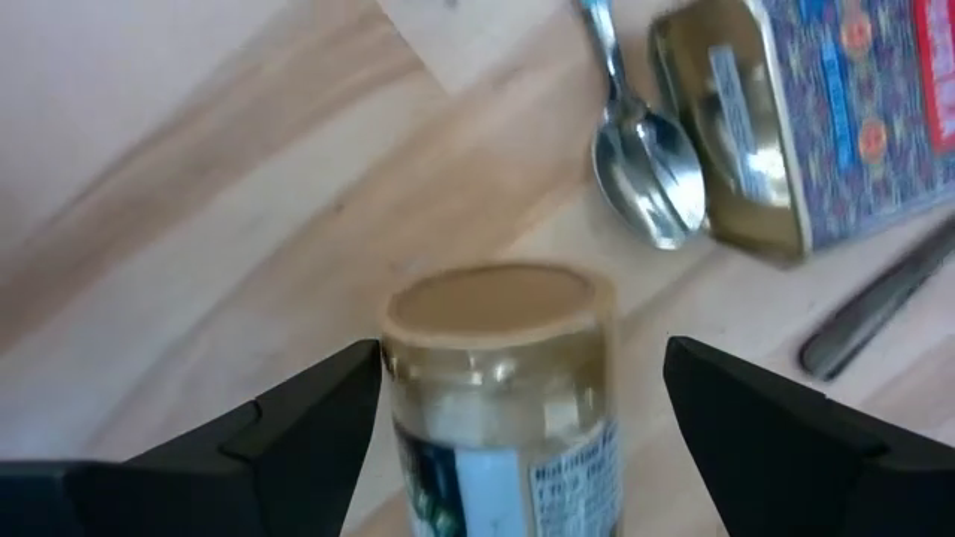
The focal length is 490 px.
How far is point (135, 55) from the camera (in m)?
0.119
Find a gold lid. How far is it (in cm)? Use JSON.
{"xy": [500, 390], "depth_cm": 9.4}
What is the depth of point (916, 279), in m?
0.166
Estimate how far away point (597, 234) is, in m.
0.148
